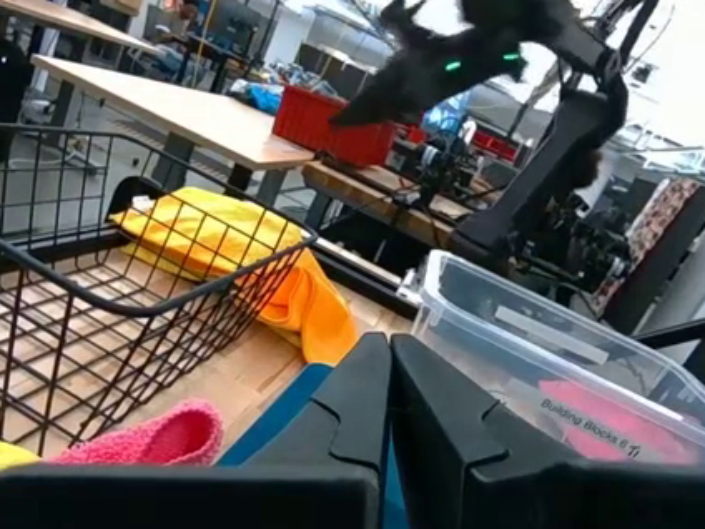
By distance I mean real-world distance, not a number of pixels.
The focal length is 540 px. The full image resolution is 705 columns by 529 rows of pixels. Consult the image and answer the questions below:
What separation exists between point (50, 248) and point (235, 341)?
0.195 metres

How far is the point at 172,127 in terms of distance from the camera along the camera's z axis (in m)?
1.533

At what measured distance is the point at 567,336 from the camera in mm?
501

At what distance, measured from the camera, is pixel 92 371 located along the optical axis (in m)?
0.369

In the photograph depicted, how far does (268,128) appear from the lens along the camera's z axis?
7.532 feet

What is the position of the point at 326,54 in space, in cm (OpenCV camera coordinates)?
(-26.3, -211.5, 541.7)

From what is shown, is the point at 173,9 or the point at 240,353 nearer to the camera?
the point at 240,353

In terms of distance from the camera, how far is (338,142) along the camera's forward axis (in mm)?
2174

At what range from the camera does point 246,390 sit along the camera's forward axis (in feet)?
1.431

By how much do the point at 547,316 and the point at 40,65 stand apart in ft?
5.325

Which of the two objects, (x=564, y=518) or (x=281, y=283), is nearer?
(x=564, y=518)

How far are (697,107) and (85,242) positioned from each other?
18.963 ft

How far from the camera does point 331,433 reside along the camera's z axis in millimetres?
66

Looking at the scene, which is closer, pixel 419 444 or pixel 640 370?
pixel 419 444

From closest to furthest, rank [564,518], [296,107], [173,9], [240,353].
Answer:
[564,518]
[240,353]
[296,107]
[173,9]

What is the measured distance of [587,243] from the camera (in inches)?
77.66

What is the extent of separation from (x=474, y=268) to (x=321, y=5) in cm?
555.2

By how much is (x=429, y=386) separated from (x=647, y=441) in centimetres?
32.9

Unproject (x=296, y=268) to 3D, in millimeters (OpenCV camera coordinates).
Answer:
(-55, 4, 531)

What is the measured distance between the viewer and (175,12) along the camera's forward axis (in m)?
5.322

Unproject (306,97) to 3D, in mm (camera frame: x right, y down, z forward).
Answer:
(-186, -676, 2180)

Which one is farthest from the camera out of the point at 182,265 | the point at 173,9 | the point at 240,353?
the point at 173,9

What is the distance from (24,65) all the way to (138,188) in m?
3.005
